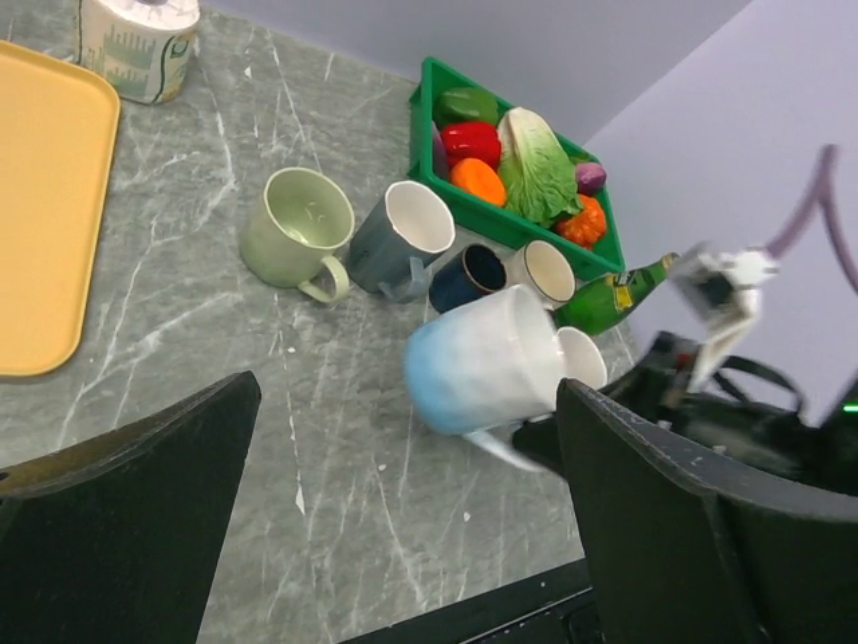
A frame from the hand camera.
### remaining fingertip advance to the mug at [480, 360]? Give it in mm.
109 millimetres

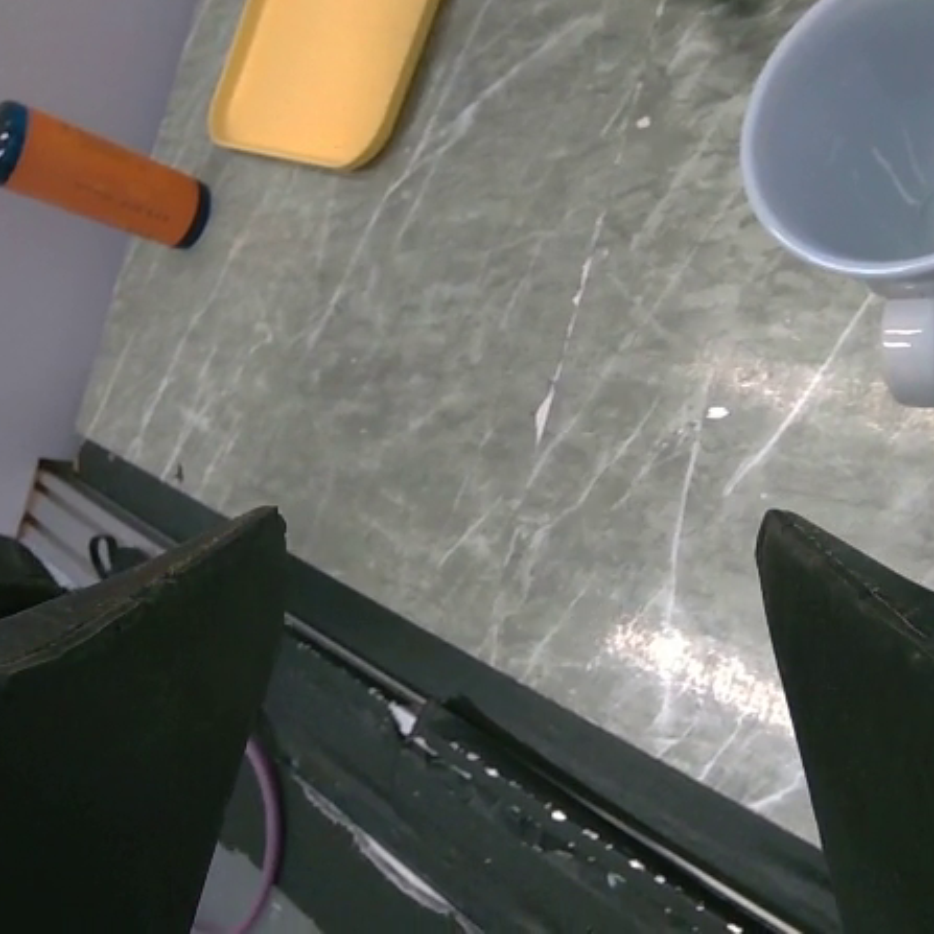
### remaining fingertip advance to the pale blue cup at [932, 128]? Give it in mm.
144 millimetres

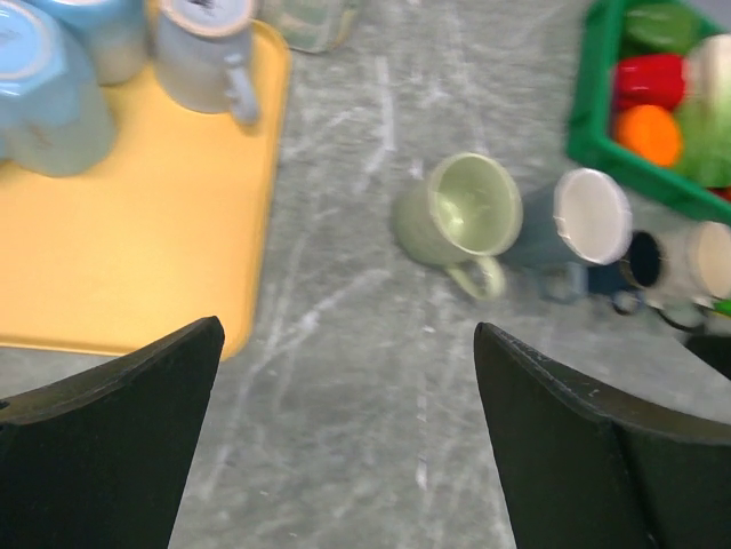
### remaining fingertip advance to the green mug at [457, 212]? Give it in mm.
266 millimetres

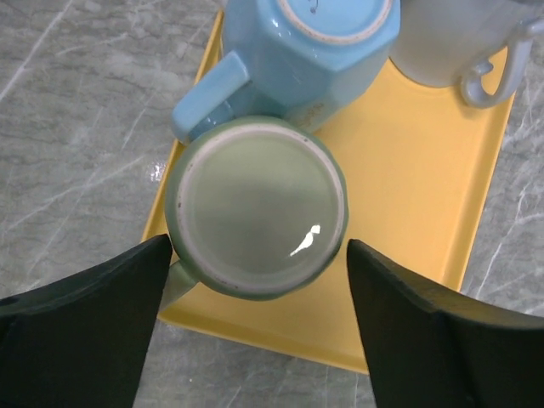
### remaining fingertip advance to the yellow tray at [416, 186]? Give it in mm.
88 millimetres

